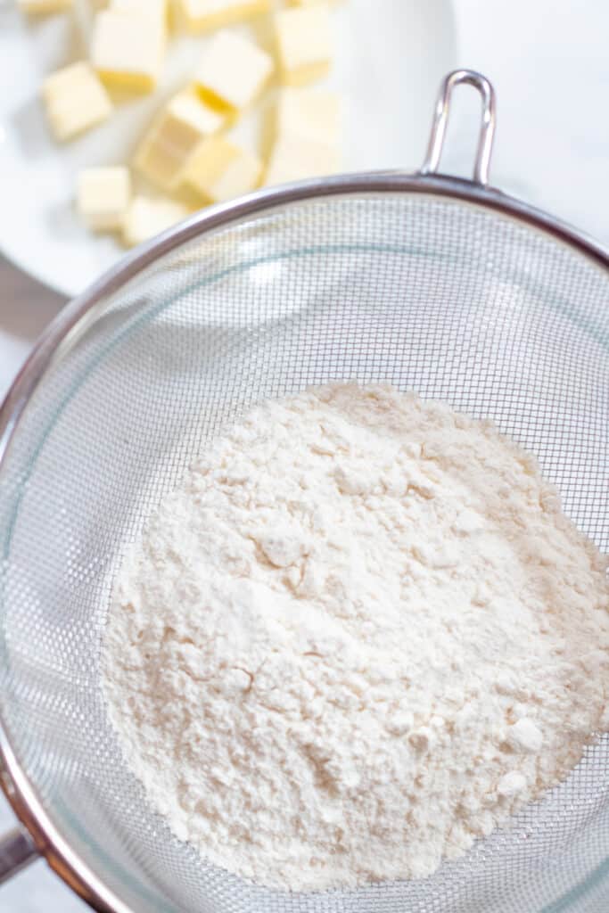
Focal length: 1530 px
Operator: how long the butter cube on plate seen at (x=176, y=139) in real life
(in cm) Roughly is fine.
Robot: 3 cm
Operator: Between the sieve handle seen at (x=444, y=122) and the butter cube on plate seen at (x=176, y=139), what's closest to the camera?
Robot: the sieve handle
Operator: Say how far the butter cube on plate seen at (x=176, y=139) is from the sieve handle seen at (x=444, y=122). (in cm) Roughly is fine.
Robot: 10 cm
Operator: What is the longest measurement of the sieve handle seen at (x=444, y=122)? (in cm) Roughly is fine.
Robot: 3 cm
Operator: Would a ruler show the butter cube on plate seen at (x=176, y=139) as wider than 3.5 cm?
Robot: no
